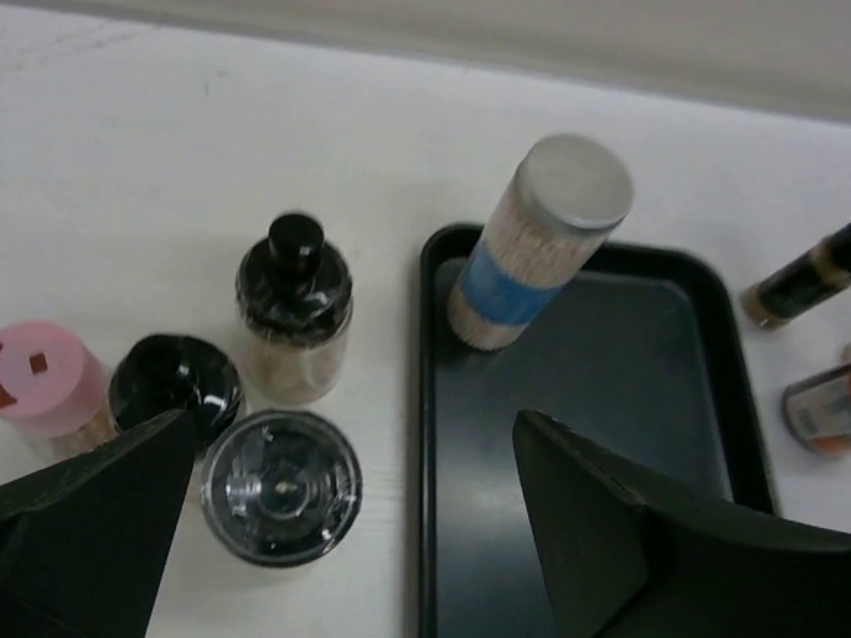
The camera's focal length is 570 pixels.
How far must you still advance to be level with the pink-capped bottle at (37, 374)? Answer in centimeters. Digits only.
7.1
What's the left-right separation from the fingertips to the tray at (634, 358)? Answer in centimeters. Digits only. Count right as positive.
20.1
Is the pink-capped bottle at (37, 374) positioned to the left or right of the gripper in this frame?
left
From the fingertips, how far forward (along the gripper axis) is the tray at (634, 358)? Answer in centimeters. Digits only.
18.7
